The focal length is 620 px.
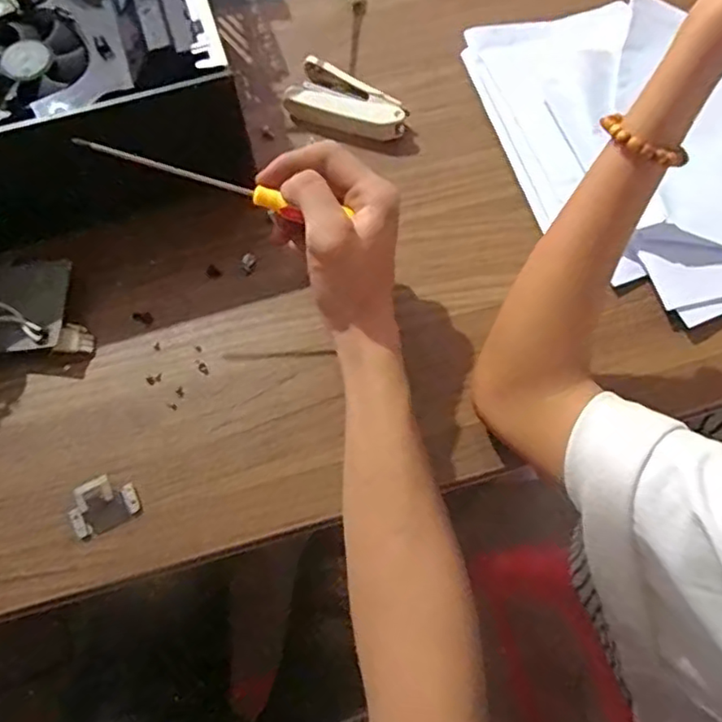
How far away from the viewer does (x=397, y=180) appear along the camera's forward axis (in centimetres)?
45.2

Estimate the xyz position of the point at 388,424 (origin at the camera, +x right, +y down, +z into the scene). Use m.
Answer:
(0.015, 0.035, 0.338)

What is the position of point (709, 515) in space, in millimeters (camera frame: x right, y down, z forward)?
(149, 66, 265)

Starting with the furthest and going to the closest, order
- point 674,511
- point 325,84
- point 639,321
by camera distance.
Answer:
point 325,84
point 639,321
point 674,511

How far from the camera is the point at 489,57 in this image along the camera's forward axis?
18.66 inches

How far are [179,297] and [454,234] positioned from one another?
20.1cm

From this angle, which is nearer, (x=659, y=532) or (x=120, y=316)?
(x=659, y=532)

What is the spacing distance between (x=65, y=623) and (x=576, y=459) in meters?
0.465

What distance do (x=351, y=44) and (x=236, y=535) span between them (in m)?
0.390

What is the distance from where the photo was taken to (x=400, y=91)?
1.606ft

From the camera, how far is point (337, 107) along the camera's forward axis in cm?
46.4

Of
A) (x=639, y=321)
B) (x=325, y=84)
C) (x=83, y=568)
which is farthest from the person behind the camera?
(x=325, y=84)

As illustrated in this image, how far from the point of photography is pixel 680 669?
1.159 ft

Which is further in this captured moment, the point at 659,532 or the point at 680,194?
the point at 680,194

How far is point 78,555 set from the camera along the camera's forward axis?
374mm

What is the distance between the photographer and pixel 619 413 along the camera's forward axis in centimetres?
31.0

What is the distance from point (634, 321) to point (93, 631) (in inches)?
20.23

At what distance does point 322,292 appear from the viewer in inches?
13.59

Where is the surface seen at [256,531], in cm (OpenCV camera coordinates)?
(-6.3, 10.3, 37.4)

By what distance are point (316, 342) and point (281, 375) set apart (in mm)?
32

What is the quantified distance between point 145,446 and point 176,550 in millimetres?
69

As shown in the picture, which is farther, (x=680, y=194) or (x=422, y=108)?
(x=422, y=108)

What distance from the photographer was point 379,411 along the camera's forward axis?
13.44 inches
